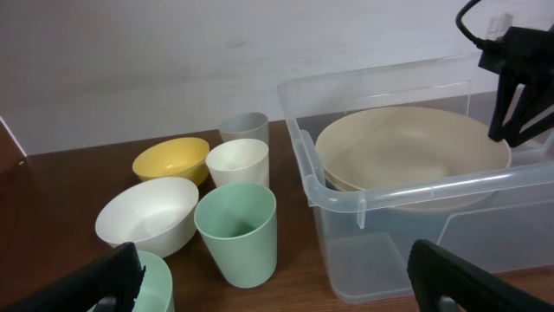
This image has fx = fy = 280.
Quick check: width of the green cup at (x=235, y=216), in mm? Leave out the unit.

64

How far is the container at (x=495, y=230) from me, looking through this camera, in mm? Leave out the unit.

203

